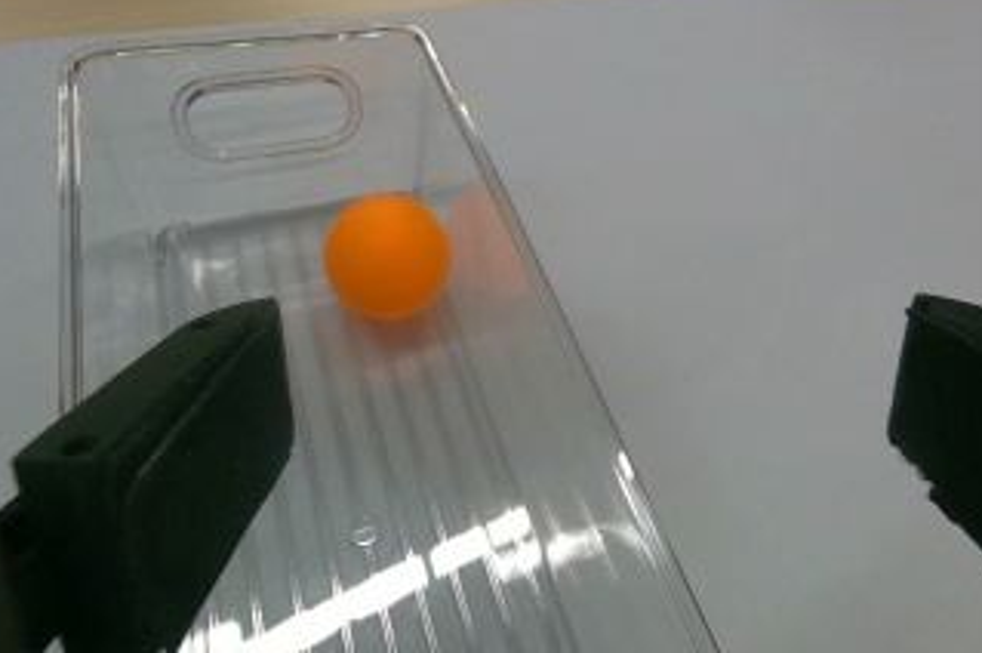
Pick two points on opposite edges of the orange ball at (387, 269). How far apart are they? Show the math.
Physical size ≈ 3.6 cm
Opposite edges: (387, 195), (387, 318)
Size in the image = 318 - 195 = 123 px
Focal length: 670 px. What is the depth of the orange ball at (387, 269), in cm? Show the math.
Distance = focal length · physical size / size in the image = 670 · 3.6 / 123 = 19.6 cm
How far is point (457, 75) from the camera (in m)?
0.306
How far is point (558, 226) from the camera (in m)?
0.265
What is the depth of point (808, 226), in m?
0.289
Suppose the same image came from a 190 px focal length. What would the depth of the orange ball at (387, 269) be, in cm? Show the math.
Distance = focal length · physical size / size in the image = 190 · 3.6 / 123 = 5.6 cm
